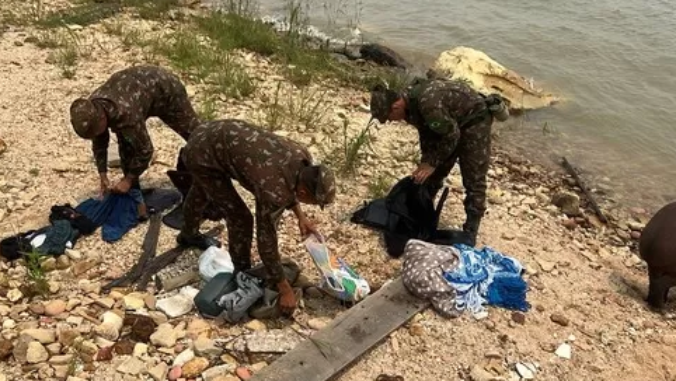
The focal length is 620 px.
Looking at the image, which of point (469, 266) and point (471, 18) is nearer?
point (469, 266)

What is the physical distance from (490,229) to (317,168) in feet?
9.76

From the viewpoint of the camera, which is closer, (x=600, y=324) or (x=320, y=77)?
(x=600, y=324)

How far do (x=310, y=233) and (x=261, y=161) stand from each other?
0.73 meters

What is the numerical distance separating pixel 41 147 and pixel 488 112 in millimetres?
4600

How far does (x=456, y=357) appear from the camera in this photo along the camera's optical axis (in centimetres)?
451

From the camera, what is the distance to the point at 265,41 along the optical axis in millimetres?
10272

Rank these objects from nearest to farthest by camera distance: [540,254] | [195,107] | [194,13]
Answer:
[540,254], [195,107], [194,13]

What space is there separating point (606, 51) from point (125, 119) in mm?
10103

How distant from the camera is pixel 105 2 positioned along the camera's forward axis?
11923 mm

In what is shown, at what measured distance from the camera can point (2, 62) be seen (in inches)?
333

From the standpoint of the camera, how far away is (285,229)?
5698mm

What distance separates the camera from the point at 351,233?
583 centimetres

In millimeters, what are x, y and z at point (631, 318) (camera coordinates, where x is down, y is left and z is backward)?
(1071, -2451, -5264)

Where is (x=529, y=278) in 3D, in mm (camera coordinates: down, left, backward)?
(770, -1681, -5518)

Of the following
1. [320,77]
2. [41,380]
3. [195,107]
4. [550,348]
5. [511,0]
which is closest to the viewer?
[41,380]

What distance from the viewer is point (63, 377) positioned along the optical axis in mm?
3875

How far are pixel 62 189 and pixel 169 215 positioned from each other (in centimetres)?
116

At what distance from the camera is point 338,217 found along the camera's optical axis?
238 inches

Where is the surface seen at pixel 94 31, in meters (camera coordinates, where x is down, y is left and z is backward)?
(-2.57, 3.93, -9.96)

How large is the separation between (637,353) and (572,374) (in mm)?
701

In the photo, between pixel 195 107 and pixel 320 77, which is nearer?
pixel 195 107

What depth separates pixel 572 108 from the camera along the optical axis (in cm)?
1019
